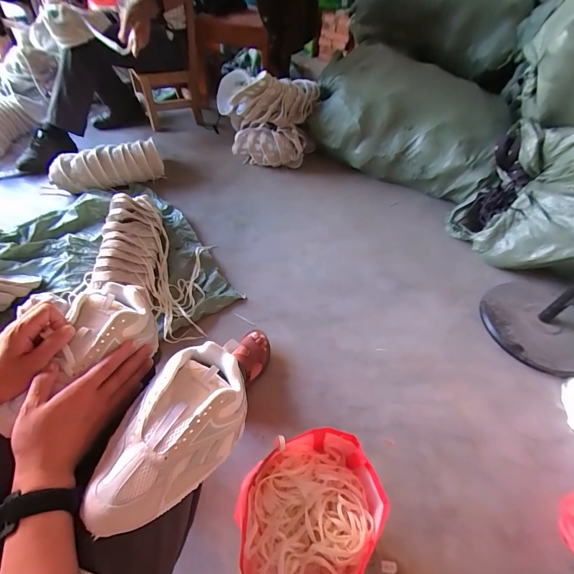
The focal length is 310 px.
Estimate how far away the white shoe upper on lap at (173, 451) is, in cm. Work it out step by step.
Edge pixels: (234, 342), (84, 526)
Physical span ≈ 30.2 cm
Apparent span = √((234 − 84)² + (526 − 342)²) = 237 px
Distance = focal length × physical span / apparent span = 310 × 30.2 / 237 = 39.5 cm
